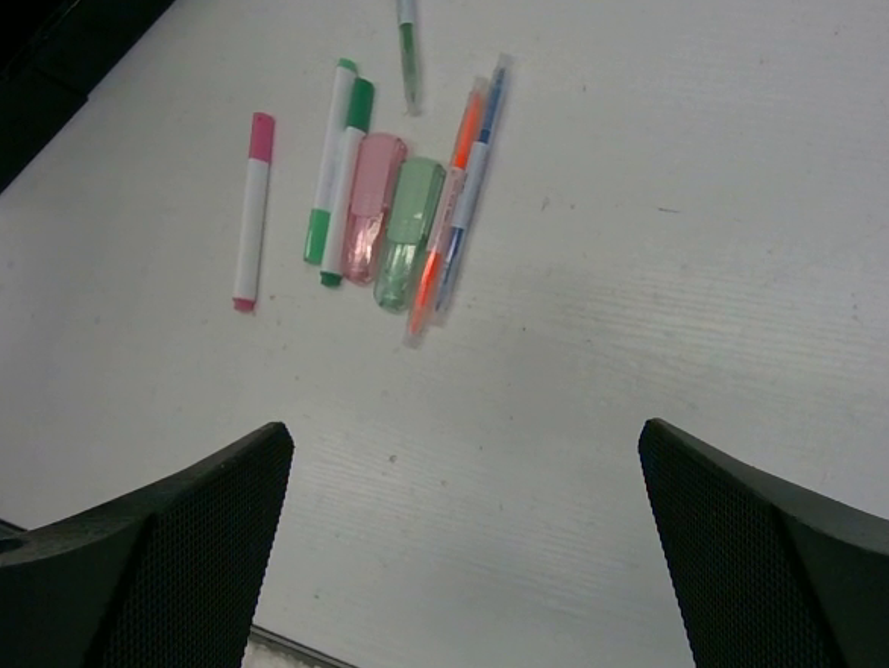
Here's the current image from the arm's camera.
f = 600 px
left or right from the jaws to the pink marker:
Left.
forward gap from the jaw tips along the gripper's axis to the pink marker:
21 cm.
